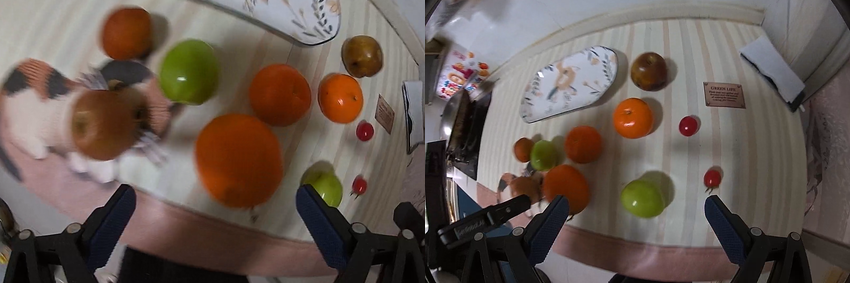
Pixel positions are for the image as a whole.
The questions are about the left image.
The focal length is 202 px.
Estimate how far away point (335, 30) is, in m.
0.212
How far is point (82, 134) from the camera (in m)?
0.125
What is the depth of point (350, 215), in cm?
25.5
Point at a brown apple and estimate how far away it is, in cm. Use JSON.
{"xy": [102, 126], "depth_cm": 13.1}
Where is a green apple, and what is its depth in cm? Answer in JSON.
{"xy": [189, 72], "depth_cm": 14.9}
